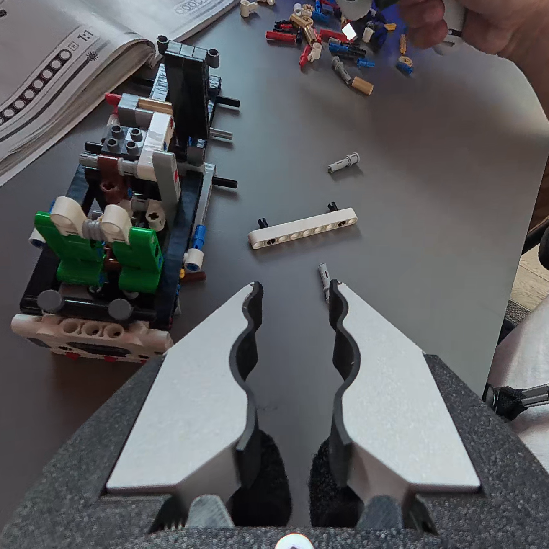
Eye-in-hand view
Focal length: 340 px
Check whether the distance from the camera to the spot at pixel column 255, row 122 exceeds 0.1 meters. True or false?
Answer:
true
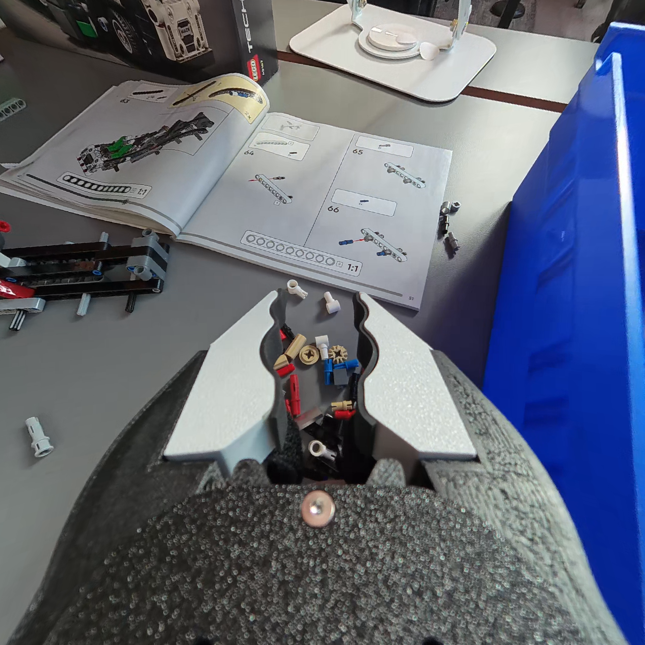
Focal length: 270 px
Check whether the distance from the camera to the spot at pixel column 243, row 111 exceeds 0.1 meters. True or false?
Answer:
true
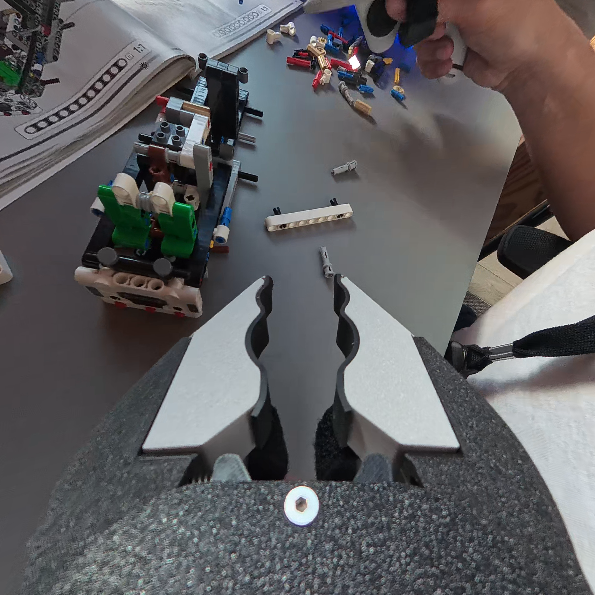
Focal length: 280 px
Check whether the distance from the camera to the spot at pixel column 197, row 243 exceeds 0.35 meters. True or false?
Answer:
false
